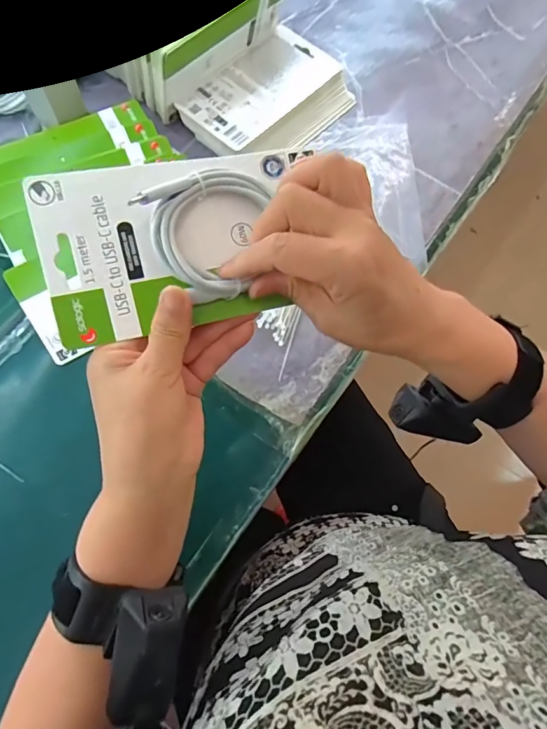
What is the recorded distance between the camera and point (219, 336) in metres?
0.285

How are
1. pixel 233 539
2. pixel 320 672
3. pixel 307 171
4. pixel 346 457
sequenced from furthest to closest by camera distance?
1. pixel 346 457
2. pixel 233 539
3. pixel 307 171
4. pixel 320 672

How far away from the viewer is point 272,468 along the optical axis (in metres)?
0.411

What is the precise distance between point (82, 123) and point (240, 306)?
35.8cm

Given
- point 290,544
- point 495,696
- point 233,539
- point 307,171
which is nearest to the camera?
point 495,696

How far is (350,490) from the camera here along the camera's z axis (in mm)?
605

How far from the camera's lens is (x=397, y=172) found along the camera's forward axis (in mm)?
499

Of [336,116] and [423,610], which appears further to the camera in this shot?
[336,116]

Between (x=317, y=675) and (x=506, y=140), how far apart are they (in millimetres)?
604

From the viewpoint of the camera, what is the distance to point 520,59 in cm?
59.0

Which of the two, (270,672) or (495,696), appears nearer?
(495,696)

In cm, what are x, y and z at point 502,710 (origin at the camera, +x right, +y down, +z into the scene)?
(9.0, 13.7, 17.6)

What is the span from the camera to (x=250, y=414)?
427mm

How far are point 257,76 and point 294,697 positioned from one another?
581 millimetres

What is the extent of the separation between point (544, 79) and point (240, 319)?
594mm

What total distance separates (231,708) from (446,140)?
1.924ft

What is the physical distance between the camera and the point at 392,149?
0.517 meters

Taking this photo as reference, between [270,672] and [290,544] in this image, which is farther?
[290,544]

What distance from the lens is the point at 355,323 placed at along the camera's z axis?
0.849ft

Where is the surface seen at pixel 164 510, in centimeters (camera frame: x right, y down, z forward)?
(-6.1, 8.2, 25.1)

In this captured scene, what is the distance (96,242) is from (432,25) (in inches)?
24.09

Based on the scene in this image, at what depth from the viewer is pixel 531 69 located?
1.935 feet

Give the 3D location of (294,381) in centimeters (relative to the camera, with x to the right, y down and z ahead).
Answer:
(2.0, 1.7, 43.8)
